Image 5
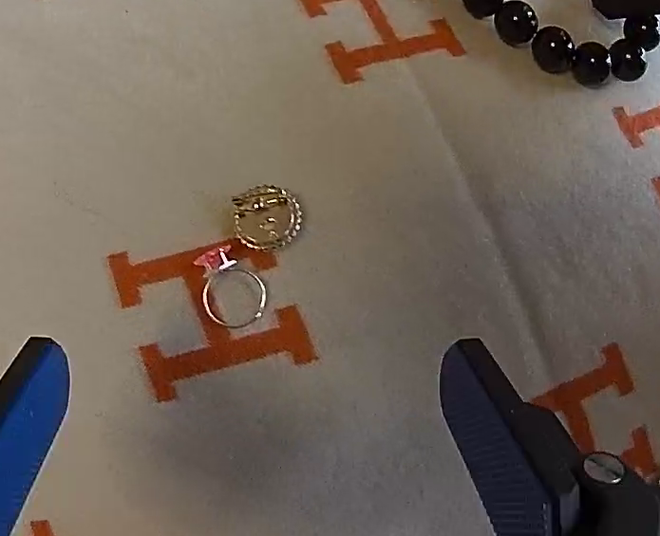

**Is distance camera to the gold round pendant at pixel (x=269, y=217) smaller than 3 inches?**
no

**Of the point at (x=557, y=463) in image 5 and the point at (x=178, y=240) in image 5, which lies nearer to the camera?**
point at (x=557, y=463) in image 5

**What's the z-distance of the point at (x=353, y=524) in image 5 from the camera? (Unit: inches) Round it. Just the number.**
6

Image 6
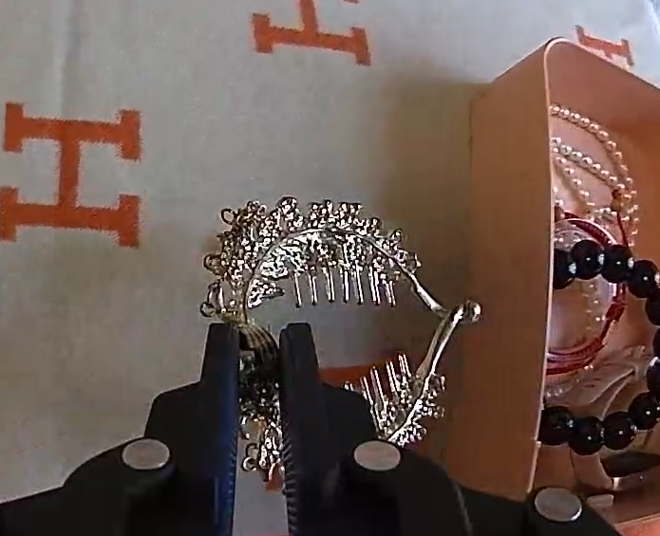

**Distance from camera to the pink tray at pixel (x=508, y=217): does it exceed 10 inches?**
no

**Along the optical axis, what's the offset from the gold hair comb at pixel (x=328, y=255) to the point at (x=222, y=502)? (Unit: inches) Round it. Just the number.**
-3

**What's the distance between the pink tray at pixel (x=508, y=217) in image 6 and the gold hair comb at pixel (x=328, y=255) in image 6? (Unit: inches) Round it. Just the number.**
3

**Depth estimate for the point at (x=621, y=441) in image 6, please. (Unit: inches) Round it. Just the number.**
8

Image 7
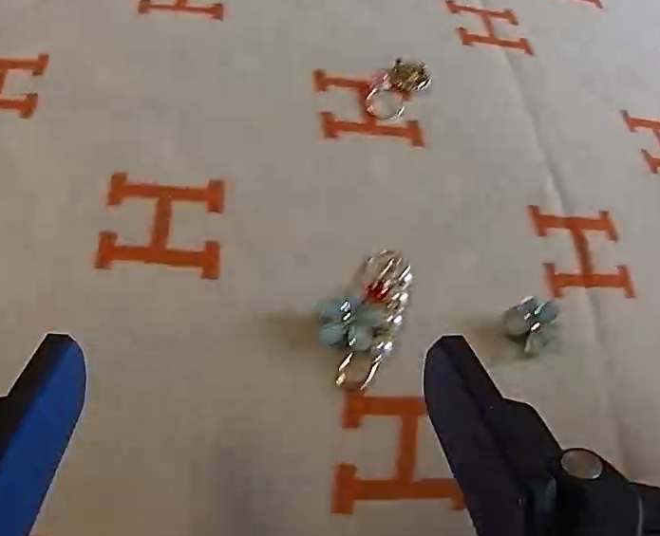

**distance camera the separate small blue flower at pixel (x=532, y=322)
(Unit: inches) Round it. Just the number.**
8

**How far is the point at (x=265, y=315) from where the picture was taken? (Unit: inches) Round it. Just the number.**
8

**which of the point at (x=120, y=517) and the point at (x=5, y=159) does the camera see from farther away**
point at (x=5, y=159)

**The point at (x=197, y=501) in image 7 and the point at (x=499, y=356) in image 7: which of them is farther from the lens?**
point at (x=499, y=356) in image 7

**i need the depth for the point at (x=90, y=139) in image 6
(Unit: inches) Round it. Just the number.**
7

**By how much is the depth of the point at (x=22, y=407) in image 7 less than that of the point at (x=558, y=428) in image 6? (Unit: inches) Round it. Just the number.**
5

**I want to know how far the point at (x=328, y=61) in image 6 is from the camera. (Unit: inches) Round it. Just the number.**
8

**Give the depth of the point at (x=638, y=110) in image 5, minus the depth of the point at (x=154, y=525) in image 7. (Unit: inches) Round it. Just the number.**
1

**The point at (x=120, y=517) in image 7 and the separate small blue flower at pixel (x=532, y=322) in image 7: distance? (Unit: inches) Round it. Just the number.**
6

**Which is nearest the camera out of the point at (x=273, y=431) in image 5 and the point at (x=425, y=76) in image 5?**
point at (x=273, y=431) in image 5

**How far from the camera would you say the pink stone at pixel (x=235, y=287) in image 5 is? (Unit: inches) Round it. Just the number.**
6

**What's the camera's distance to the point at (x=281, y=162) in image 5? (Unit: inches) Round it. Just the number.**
7

